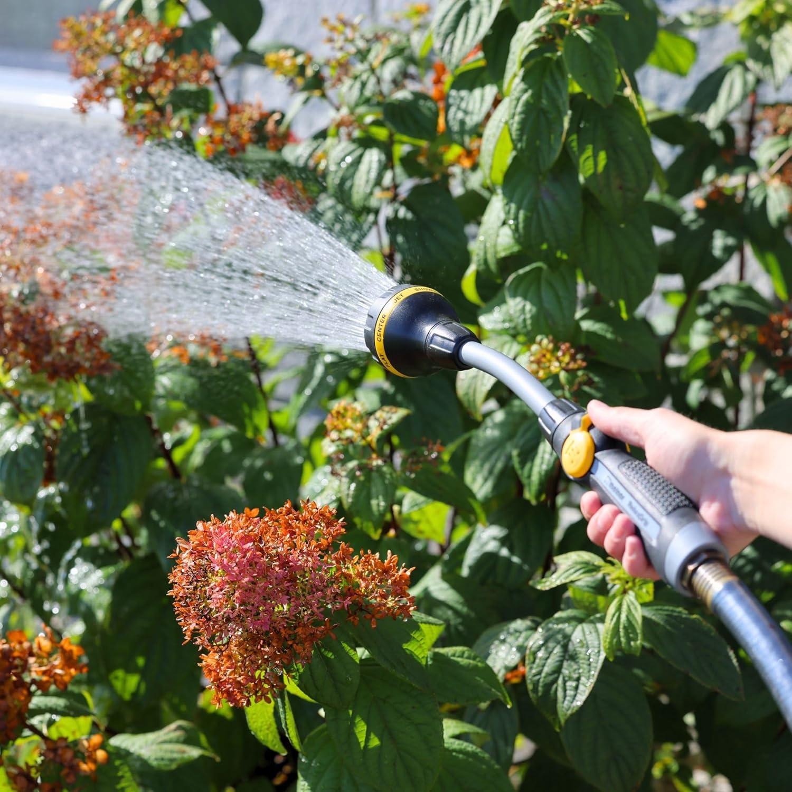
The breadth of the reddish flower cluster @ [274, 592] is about 145 millimeters.
